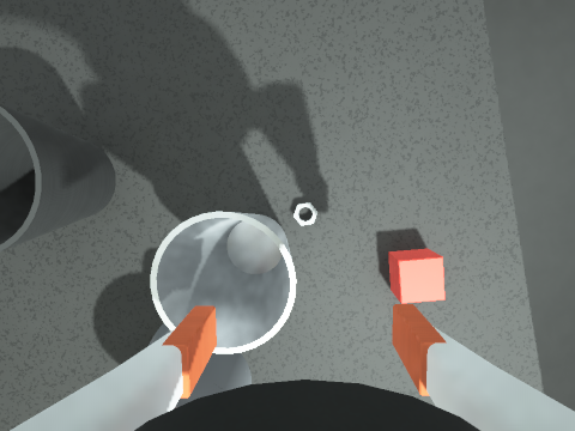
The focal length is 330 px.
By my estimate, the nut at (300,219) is 25 centimeters from the camera.
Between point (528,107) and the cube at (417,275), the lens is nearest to the cube at (417,275).
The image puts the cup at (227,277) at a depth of 24 centimeters.
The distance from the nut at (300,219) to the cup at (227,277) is 7 centimeters.
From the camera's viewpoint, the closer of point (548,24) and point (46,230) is point (46,230).
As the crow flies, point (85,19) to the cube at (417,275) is 30 centimeters.
